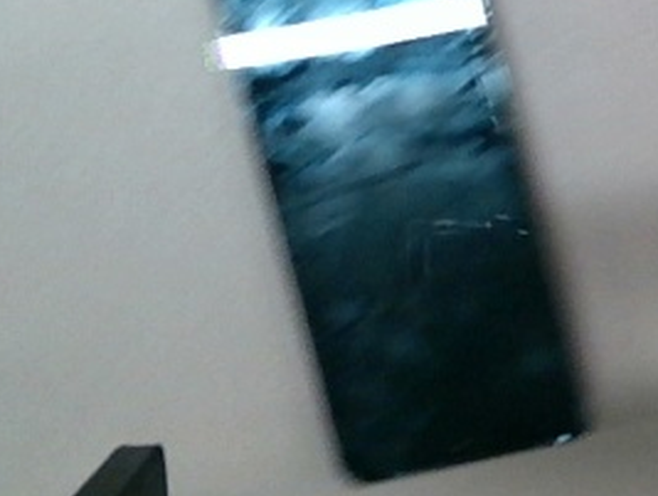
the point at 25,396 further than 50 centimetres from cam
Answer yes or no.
No

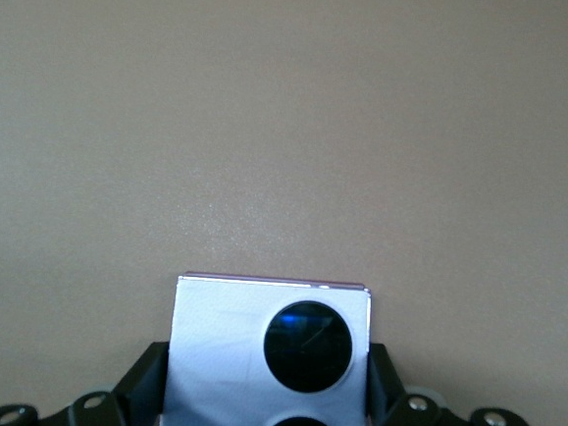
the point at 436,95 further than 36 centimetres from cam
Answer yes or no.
No

